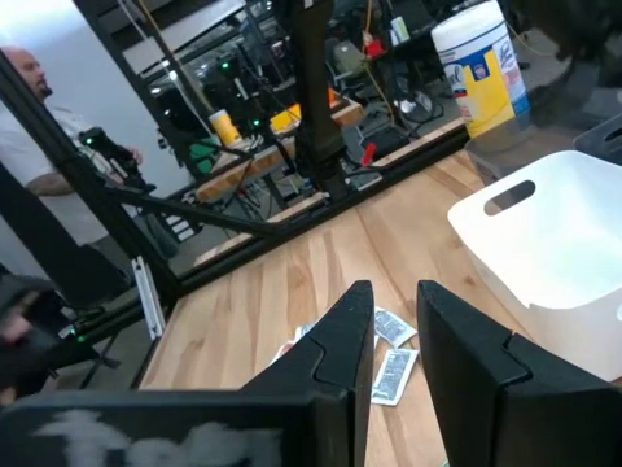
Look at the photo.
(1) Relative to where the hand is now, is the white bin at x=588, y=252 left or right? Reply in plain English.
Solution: Right, no doubt.
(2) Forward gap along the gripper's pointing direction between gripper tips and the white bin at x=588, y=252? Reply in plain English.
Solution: I'd say 26.3cm.
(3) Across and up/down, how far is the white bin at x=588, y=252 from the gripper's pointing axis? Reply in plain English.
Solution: The gripper should go 19.7cm to the right and 9.7cm down.
